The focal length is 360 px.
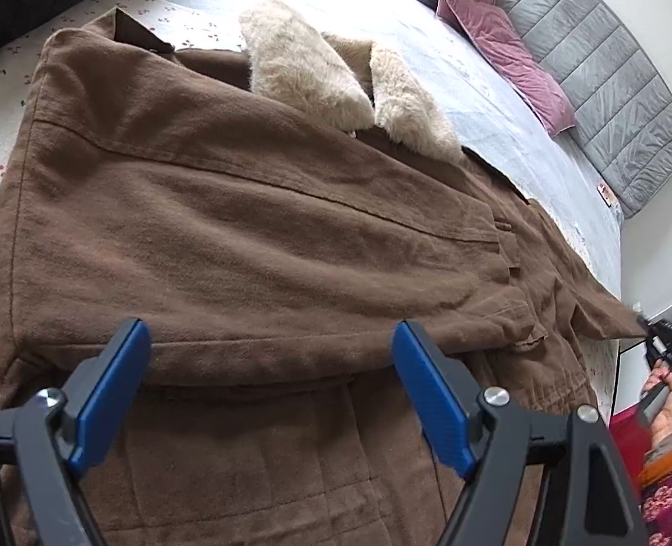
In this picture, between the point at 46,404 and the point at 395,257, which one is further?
the point at 395,257

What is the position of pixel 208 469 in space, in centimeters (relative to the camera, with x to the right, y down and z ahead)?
(-5.0, 8.5, 13.2)

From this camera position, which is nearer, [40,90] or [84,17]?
[40,90]

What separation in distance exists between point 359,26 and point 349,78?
38.4cm

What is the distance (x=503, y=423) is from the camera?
7.5 centimetres

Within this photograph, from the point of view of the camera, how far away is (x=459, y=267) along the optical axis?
27.6cm

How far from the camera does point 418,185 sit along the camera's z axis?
0.937 feet

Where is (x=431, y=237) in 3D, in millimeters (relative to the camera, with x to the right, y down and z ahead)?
(73, -25, 271)

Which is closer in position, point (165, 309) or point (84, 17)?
point (165, 309)

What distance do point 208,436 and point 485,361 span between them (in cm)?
21.7

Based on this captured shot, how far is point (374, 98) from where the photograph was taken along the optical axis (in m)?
0.327

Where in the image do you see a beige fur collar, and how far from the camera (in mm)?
(332,83), 264 mm

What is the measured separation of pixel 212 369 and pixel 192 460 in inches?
1.66

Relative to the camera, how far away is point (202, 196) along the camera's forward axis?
0.580 ft

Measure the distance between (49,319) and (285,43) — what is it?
26.5 centimetres

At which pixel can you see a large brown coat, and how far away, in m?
(261, 236), 0.190 m

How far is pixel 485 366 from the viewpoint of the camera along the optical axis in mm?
267

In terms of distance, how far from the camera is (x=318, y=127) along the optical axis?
24.1cm

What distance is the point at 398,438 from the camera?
0.193 m
